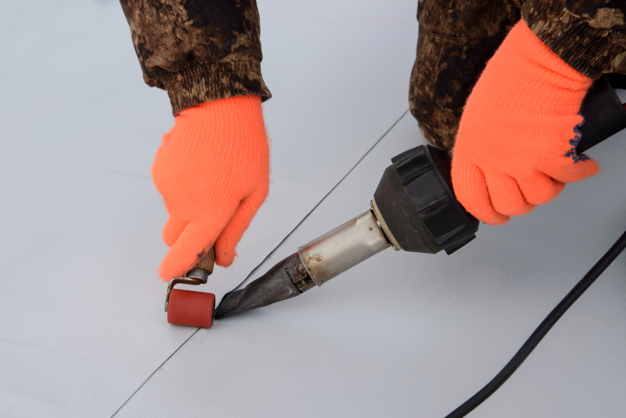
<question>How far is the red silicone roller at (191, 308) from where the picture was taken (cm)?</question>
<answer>Roughly 54.1 centimetres.</answer>
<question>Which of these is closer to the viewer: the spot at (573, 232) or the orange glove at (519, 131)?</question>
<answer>It's the orange glove at (519, 131).</answer>
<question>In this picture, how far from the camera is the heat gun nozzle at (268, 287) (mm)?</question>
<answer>Somewhere near 537 millimetres.</answer>
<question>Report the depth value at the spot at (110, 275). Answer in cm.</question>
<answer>The camera is 61.0 centimetres from the spot at (110, 275).</answer>
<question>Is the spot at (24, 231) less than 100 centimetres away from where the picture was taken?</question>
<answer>Yes.</answer>
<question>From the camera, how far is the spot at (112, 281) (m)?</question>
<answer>Around 0.605 metres.</answer>
